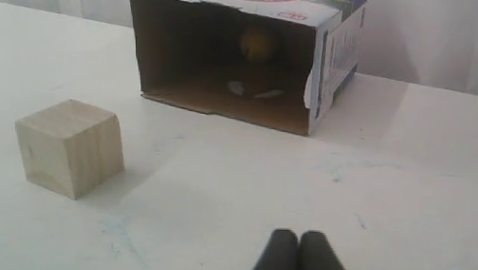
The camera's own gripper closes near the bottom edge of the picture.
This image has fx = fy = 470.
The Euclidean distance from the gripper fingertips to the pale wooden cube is 348 millimetres.
